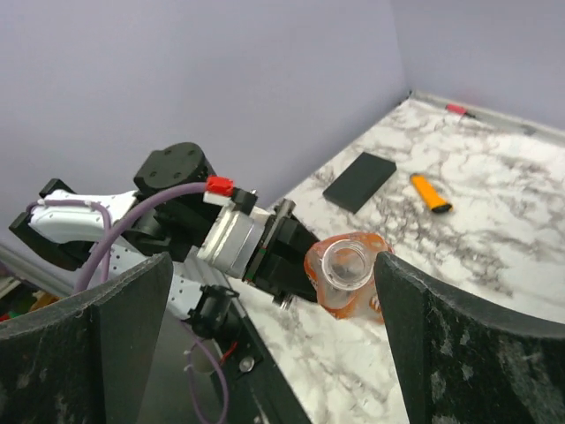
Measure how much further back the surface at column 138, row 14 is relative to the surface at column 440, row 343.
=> 53.7 centimetres
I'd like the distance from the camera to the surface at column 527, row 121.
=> 76.3 centimetres
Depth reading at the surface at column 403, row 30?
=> 88.9 centimetres
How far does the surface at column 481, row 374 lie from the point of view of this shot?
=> 6.8 centimetres
